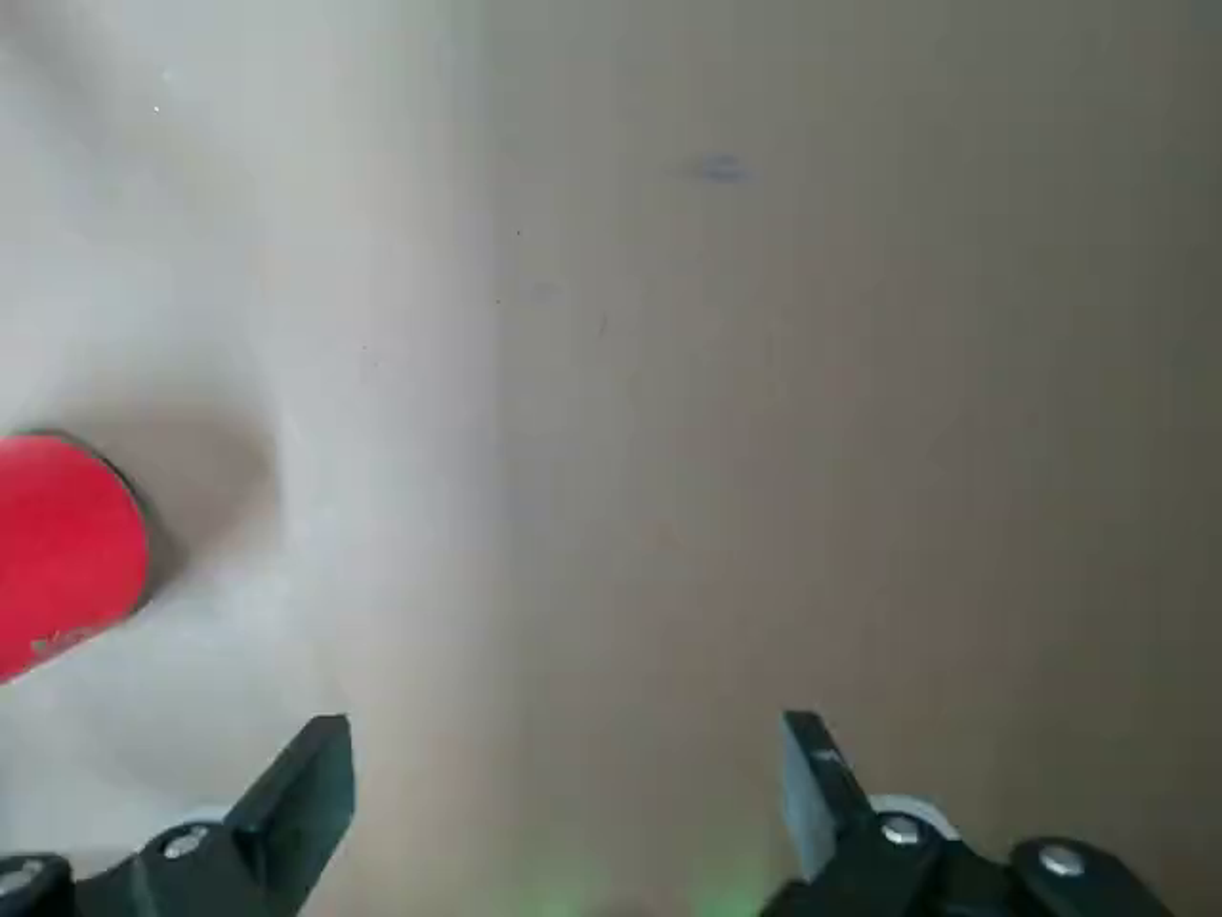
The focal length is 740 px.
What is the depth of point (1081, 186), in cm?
55.7
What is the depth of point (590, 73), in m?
0.562
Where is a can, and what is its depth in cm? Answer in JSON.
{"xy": [73, 524], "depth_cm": 56.3}
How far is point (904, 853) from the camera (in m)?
0.096
